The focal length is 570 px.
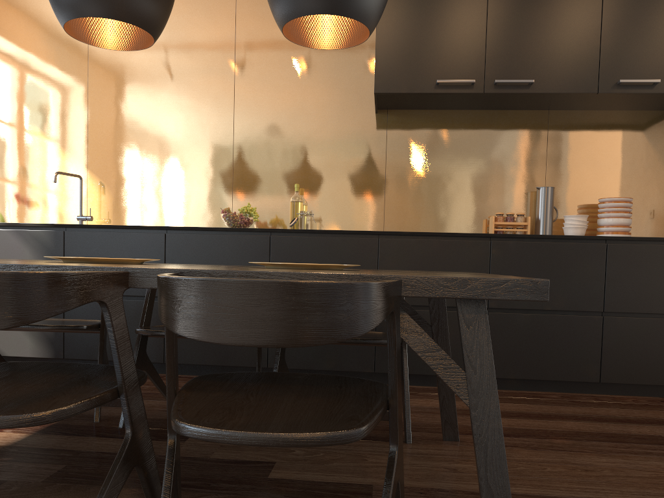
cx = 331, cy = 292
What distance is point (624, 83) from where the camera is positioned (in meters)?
3.33

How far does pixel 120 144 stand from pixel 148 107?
332 millimetres

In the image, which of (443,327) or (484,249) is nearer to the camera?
(443,327)

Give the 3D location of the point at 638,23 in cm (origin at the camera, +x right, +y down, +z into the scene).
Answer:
(177, -155, 331)

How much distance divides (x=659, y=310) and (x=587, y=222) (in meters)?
0.74

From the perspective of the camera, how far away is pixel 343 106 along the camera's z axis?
3.95m

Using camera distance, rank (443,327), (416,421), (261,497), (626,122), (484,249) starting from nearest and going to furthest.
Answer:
(261,497), (443,327), (416,421), (484,249), (626,122)

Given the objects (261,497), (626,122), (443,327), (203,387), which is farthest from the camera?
(626,122)

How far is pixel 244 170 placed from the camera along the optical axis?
4037mm

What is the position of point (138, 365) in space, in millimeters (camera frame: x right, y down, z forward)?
(-822, 311, 2434)

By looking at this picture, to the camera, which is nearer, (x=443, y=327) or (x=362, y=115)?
(x=443, y=327)

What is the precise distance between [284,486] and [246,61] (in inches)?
125

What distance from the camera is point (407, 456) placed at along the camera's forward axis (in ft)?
6.90

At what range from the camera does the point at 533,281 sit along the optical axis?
120 centimetres

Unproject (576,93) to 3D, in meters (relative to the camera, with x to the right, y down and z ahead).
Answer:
(1.43, -1.16, 3.36)

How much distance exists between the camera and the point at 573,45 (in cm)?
334

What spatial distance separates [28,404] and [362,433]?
2.27 feet

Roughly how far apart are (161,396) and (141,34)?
1.70 meters

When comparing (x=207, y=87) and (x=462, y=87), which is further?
(x=207, y=87)

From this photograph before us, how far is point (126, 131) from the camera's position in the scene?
410cm

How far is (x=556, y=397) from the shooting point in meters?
3.12

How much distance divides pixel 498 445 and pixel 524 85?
2.74 meters

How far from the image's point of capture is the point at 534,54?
3366mm
